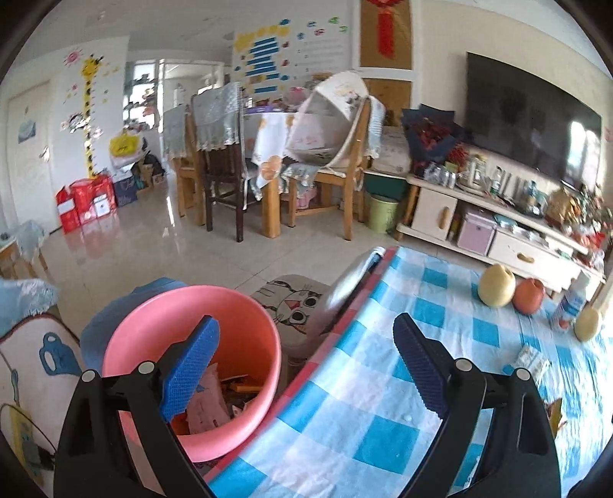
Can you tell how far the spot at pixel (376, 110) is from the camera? 1.12 m
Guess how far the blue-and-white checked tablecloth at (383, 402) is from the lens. 0.21 m
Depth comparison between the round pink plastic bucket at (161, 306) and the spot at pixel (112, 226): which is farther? the spot at pixel (112, 226)
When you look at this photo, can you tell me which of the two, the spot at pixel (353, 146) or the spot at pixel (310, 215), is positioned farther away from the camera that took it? the spot at pixel (310, 215)
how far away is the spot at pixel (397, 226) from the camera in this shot 1.48 m
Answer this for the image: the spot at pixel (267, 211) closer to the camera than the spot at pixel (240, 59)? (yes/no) yes
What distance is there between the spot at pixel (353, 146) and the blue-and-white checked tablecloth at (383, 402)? 1.26 m
